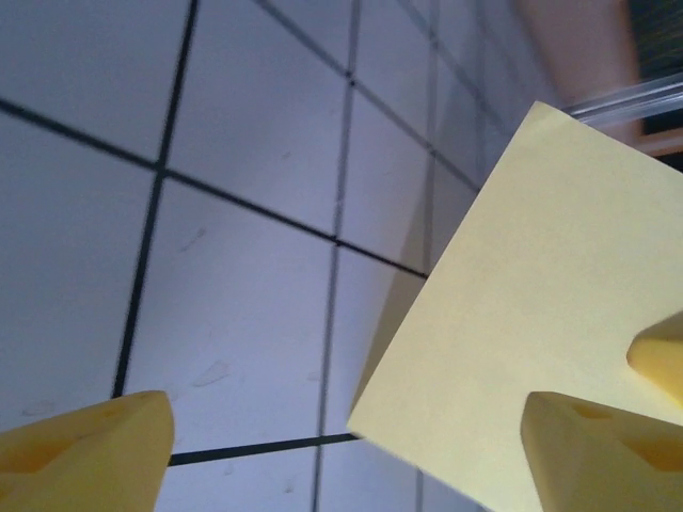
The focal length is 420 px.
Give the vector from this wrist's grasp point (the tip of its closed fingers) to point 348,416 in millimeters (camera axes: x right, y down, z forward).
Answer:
(3, 49, 127)

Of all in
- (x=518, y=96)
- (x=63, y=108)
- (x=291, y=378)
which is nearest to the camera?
(x=63, y=108)

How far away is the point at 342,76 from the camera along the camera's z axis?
244mm

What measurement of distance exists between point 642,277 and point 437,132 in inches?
7.04

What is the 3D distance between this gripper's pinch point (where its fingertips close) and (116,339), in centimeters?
8.5

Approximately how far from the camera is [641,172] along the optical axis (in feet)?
0.730

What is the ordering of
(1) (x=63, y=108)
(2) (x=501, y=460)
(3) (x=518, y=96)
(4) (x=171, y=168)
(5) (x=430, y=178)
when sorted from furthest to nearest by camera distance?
(3) (x=518, y=96), (5) (x=430, y=178), (2) (x=501, y=460), (4) (x=171, y=168), (1) (x=63, y=108)

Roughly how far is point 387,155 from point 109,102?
174 millimetres

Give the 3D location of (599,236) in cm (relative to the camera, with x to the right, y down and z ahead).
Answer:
(13.8, -1.2, 22.3)

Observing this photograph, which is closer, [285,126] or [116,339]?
[116,339]

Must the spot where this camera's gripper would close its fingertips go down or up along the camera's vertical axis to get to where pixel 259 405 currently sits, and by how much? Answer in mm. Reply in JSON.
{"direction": "down", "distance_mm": 28}

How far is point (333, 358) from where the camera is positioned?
0.708 ft

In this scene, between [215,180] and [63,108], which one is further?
[215,180]

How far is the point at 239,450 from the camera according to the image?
0.167m

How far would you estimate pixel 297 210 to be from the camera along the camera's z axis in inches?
8.06

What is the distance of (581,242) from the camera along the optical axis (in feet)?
0.732

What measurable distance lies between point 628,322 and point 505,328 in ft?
0.204

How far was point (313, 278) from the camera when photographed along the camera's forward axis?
0.209 metres

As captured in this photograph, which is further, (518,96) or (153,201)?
(518,96)

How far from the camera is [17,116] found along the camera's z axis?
120 mm

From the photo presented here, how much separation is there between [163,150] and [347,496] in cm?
18.5

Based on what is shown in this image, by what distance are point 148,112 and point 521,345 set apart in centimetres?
20.4

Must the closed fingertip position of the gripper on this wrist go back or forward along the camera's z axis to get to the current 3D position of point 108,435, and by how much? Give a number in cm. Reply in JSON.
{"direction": "back", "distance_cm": 2.3}

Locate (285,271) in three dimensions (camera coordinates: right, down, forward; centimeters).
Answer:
(-2.5, 0.6, 19.5)

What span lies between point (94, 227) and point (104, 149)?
0.086ft

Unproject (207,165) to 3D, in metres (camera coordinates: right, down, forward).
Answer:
(-0.053, -0.037, 0.168)

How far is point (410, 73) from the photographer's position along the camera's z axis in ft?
1.014
